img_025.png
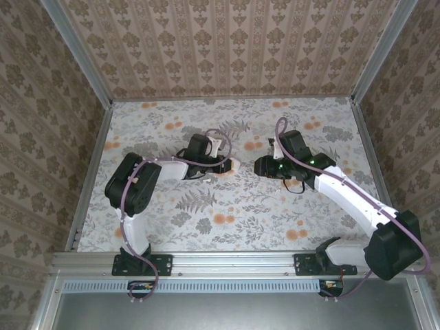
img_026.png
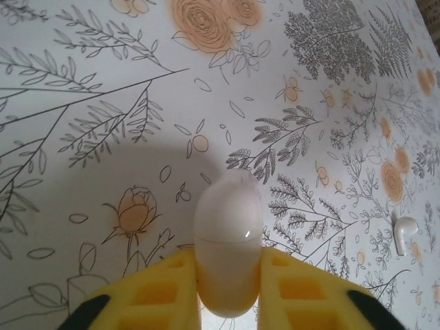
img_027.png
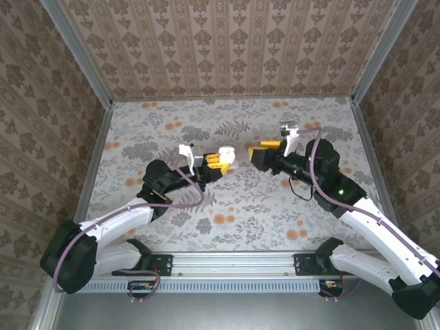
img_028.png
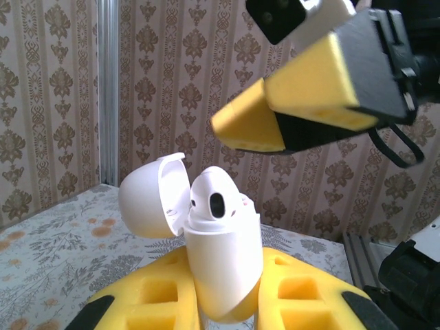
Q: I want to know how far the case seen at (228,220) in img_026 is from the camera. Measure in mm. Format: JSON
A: {"result_mm": 74}
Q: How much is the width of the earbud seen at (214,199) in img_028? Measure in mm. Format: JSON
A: {"result_mm": 13}
